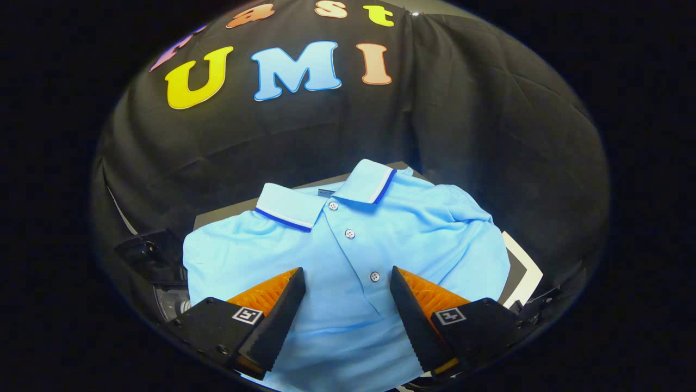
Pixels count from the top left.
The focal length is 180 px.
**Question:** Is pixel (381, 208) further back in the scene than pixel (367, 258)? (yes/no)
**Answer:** yes

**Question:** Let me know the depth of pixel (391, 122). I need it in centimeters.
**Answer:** 81.4

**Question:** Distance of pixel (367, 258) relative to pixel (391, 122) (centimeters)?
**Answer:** 86.8

